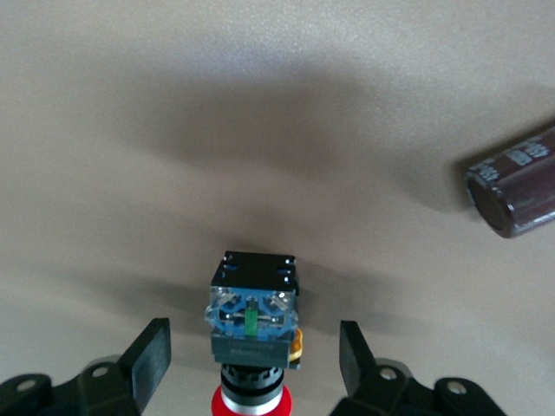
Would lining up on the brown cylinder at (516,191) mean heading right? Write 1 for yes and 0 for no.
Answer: 1
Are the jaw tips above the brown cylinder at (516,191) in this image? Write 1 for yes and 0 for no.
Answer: 0.
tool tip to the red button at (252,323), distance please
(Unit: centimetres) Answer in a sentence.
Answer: The Euclidean distance from the gripper fingertips to the red button at (252,323) is 3.4 cm.
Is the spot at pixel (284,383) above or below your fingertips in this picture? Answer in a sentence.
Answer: In the picture, the spot at pixel (284,383) is below the fingertips.
